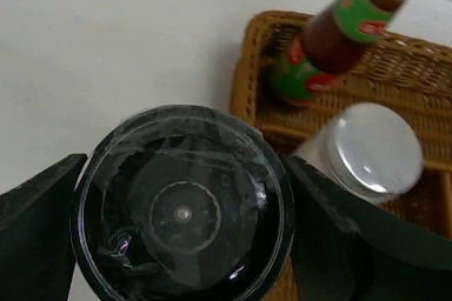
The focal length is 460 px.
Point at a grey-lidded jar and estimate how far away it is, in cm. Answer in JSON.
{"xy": [367, 148], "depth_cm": 26.7}
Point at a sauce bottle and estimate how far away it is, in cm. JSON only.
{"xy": [337, 38], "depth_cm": 33.8}
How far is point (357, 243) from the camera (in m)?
0.08
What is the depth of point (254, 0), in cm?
50.4
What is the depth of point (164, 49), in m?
0.45
